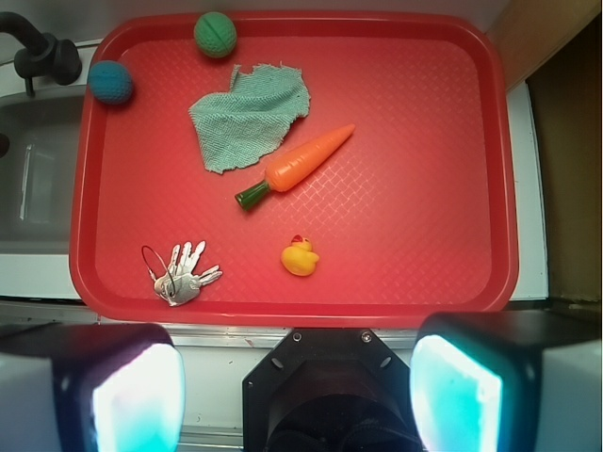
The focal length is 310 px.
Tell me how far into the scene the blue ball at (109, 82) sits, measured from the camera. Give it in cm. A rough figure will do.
28
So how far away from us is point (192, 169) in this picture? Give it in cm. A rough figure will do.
30
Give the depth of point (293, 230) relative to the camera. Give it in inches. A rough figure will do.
12
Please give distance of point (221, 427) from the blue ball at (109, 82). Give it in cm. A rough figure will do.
34
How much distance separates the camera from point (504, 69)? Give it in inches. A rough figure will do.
11
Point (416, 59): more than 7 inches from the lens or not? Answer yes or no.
yes
